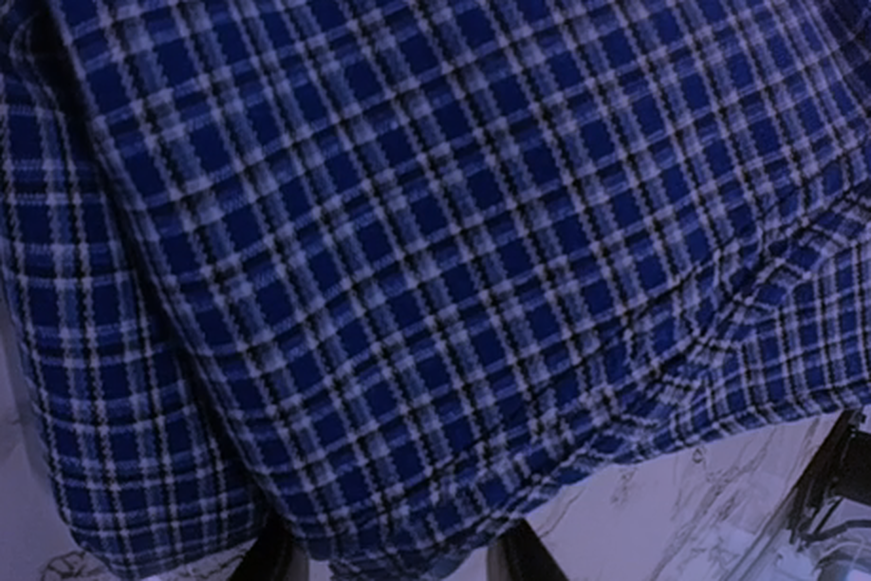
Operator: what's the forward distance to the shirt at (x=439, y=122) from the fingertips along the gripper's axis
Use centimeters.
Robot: About 0.6 centimetres
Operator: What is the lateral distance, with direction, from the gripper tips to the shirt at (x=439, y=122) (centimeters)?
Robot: 0.4 centimetres right
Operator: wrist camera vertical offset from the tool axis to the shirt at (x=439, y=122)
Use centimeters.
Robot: 6.6 centimetres up
